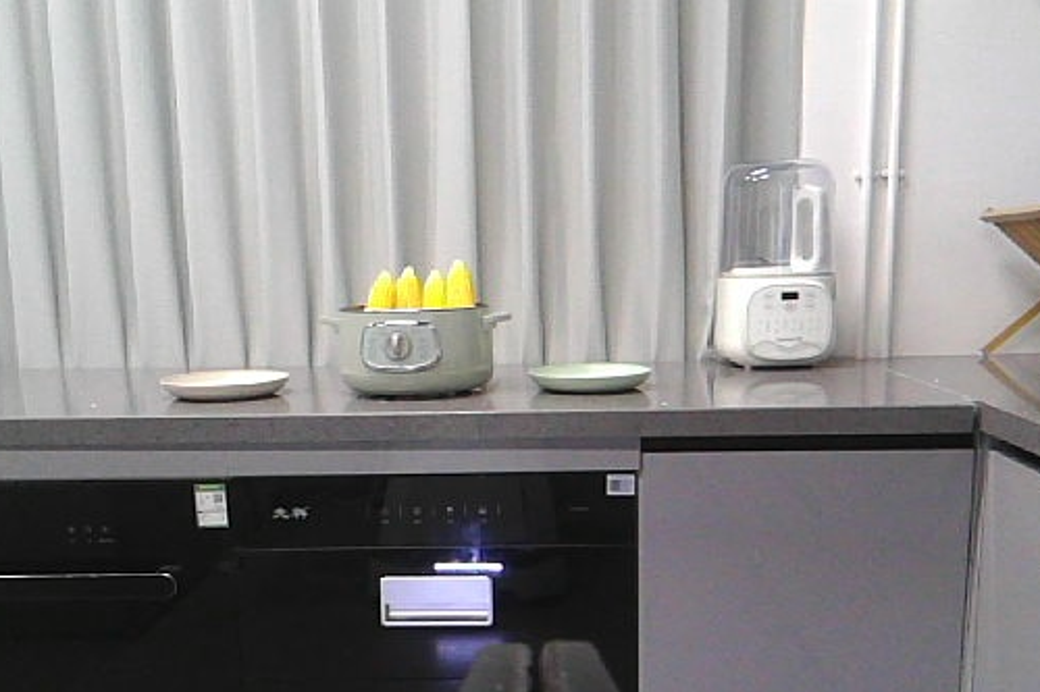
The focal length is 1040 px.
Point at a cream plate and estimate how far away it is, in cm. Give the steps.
Pixel: (568, 379)
Edge pixels: (531, 377), (647, 377)
Size in pixels = 647 - 531 = 116 px
Actual size ≈ 17.9 cm
Distance from the camera = focal length * actual size / size in pixels = 1040 * 17.9 / 116 = 160.5 cm
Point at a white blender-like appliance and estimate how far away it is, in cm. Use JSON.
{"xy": [776, 271], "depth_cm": 181.4}
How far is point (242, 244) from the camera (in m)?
2.046
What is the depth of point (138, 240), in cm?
201.7
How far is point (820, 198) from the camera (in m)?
1.788
